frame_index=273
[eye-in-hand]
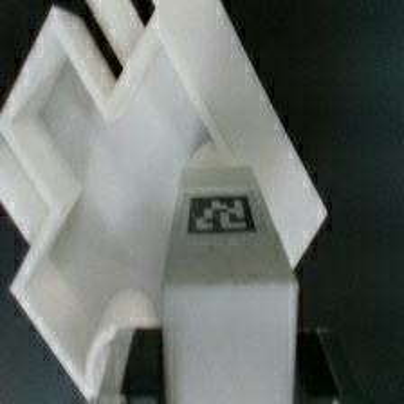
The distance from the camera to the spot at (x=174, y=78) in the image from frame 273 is 0.162 m.
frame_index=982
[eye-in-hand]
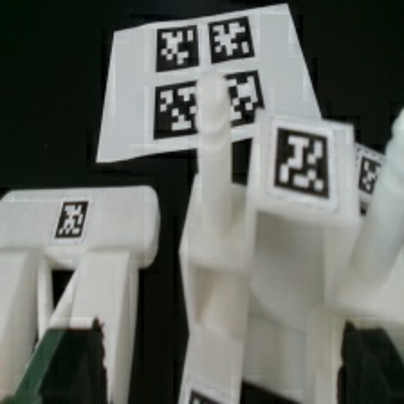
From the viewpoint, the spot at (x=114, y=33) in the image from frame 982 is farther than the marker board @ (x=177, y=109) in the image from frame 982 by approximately 0.062 m.
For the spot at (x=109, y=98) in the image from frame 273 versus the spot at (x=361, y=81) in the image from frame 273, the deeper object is the spot at (x=361, y=81) in the image from frame 273.
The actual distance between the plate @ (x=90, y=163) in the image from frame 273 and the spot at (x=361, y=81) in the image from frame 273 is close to 0.157 m.
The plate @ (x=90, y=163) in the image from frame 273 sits 0.168 m from the camera.
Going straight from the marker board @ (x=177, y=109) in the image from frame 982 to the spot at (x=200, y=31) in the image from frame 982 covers 0.083 m.
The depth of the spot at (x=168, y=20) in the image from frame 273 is 0.130 m.
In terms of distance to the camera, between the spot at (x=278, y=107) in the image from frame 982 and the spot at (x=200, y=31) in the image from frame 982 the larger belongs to the spot at (x=200, y=31) in the image from frame 982.
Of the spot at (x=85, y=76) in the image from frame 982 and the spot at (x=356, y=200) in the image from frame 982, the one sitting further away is the spot at (x=85, y=76) in the image from frame 982.
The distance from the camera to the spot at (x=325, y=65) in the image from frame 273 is 0.159 m.
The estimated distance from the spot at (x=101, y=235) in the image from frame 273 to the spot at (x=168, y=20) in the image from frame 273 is 0.087 m.
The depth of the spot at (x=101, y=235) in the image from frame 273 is 0.174 m.
